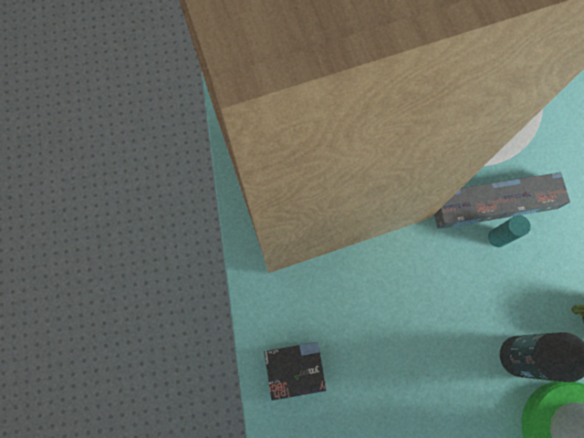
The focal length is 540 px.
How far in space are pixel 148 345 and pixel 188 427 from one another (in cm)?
27.1

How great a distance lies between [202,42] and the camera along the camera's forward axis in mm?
277

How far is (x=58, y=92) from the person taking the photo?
1855mm

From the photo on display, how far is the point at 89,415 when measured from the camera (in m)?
1.605

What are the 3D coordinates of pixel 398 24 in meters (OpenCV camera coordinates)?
(0.055, -0.100, 0.279)

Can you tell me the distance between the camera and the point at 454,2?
28.3 cm

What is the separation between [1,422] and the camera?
160.0cm

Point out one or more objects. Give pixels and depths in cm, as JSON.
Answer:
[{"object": "cylinder", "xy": [509, 231], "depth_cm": 75.9}, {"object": "box", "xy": [504, 200], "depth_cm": 81.1}]

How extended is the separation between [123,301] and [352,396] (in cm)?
109.1

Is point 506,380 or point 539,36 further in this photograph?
point 506,380

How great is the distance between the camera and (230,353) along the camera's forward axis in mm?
1648

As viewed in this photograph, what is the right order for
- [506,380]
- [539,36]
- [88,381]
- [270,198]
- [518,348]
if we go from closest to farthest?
[539,36]
[270,198]
[518,348]
[506,380]
[88,381]

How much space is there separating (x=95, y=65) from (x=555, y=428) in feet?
5.748

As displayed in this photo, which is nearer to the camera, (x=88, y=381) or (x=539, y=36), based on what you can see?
(x=539, y=36)

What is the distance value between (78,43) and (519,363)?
1.775m

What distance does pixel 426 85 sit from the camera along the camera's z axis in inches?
12.88

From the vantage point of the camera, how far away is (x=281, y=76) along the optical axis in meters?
0.272

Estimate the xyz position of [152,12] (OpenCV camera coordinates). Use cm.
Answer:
(-49.6, -73.7, 193.0)
